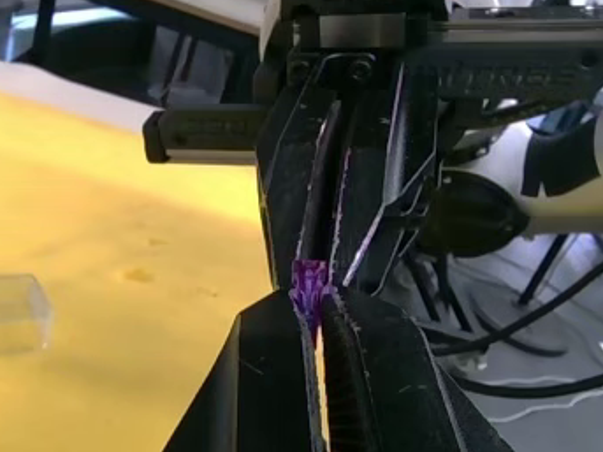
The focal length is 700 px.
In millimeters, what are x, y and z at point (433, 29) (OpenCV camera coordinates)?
(30, -46, 164)

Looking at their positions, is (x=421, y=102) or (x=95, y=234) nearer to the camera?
(x=421, y=102)

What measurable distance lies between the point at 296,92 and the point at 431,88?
0.102 feet

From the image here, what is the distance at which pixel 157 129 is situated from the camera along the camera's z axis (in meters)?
0.20

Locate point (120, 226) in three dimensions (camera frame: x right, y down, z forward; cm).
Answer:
(-12.6, -0.1, 47.4)

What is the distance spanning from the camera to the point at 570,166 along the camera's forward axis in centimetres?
35.4

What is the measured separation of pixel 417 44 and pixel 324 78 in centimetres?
2.4

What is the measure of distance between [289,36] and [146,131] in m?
0.06

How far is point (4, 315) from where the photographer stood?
336 mm

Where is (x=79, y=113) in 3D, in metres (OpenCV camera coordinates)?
(-0.207, -0.106, 0.634)

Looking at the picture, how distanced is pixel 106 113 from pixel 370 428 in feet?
2.08

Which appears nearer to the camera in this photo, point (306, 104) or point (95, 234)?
point (306, 104)

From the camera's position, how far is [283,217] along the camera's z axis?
11.7cm

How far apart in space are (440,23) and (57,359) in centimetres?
25.8

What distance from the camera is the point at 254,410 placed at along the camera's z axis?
0.07m

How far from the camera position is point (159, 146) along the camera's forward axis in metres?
0.20

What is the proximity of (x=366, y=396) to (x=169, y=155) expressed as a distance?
14.4cm

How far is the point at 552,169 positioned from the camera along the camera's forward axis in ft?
1.17

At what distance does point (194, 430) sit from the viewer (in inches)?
2.60

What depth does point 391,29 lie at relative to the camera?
6.40 inches
